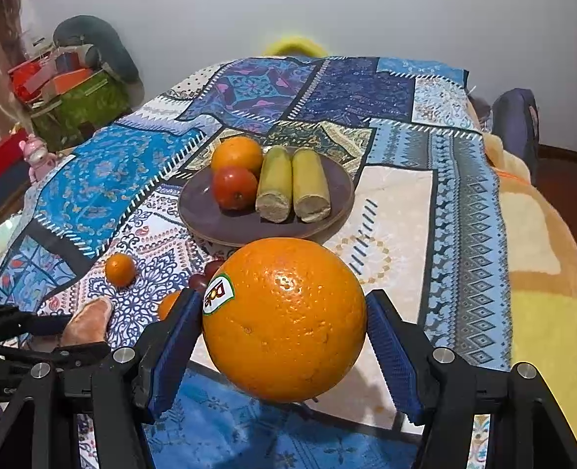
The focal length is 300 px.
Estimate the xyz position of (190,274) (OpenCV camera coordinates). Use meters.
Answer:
(-0.093, 0.039, 0.280)

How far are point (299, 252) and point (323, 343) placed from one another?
0.110ft

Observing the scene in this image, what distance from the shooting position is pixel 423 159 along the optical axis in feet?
1.197

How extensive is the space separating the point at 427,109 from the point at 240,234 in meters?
0.386

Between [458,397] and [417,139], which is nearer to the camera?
[458,397]

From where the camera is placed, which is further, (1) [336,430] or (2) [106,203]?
(2) [106,203]

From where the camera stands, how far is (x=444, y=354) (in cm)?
7.4

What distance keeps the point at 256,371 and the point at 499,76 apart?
1595 millimetres

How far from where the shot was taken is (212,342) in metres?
0.105

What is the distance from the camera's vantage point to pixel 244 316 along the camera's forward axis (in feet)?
0.324

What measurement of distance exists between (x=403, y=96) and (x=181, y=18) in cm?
126.7

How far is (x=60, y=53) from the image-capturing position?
41.74 inches

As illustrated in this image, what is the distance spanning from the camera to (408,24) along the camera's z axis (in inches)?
39.56

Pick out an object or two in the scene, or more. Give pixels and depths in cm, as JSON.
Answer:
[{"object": "plate", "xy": [201, 214], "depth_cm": 31.8}]

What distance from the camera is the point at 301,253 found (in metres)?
0.110

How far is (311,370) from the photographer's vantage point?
9.5cm

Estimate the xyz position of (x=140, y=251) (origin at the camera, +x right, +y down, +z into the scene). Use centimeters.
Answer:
(-16.3, 2.0, 30.9)

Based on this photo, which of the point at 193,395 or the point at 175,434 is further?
the point at 193,395
